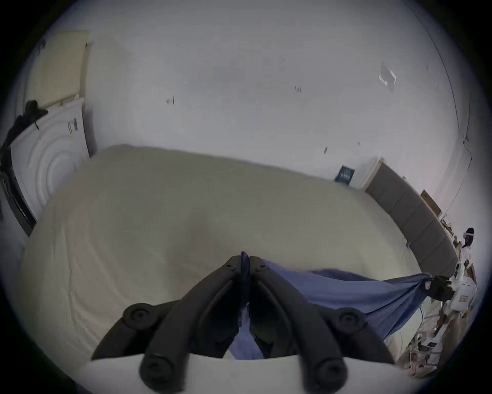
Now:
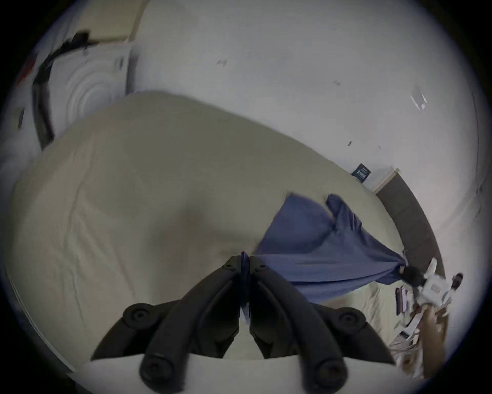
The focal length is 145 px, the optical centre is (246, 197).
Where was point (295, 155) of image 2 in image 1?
[266, 190]
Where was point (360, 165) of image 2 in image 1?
[342, 167]
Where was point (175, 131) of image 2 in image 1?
[132, 208]
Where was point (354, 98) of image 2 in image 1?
[320, 101]
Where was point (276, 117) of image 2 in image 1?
[241, 146]
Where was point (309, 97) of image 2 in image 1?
[271, 116]
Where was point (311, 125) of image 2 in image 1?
[280, 144]
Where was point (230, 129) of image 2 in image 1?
[189, 184]
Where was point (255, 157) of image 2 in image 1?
[217, 218]
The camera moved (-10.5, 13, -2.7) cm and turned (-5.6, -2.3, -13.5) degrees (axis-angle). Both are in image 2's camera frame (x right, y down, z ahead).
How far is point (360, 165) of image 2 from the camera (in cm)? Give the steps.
Match in image 1: (342, 167)
Lens distortion: too large to triangulate
Depth by eye ≈ 92.9 cm
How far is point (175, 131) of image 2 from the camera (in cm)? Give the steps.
Match in image 1: (132, 208)
Lens distortion: too large to triangulate
Depth by eye ≈ 39.8 cm
